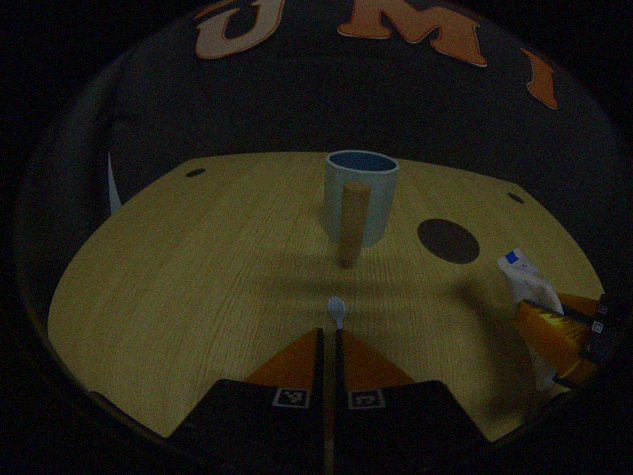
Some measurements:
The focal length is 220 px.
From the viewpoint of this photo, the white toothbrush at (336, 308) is 174 millimeters away.
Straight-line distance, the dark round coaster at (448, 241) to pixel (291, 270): 208 millimeters.
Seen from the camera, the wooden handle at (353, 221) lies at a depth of 173 millimeters.
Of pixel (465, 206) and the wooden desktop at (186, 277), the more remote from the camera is pixel (465, 206).
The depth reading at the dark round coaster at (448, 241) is 244 millimeters.
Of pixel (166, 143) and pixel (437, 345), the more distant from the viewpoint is pixel (166, 143).
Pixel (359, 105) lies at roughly 403 millimeters from the camera.
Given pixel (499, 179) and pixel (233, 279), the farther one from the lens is pixel (499, 179).
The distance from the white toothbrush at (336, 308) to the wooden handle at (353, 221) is 87 millimeters.
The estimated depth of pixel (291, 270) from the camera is 215 millimeters.
